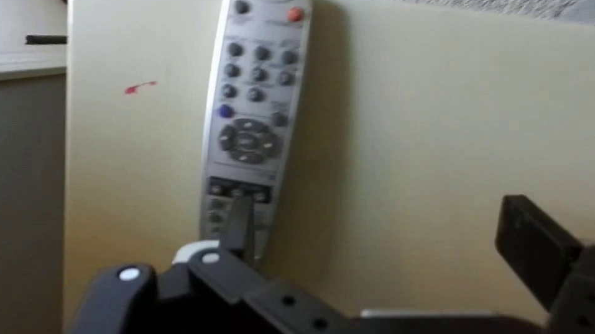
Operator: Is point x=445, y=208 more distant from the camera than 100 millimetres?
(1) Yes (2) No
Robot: (1) Yes
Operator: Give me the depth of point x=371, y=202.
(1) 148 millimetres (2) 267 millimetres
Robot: (2) 267 millimetres
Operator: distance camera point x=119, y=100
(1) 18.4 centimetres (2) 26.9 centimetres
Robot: (2) 26.9 centimetres
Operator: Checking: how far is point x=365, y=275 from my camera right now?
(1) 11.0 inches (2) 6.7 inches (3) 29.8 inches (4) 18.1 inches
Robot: (1) 11.0 inches
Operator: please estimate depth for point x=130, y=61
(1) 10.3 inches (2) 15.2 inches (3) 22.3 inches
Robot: (1) 10.3 inches
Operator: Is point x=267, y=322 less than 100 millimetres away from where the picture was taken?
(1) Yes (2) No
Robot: (1) Yes
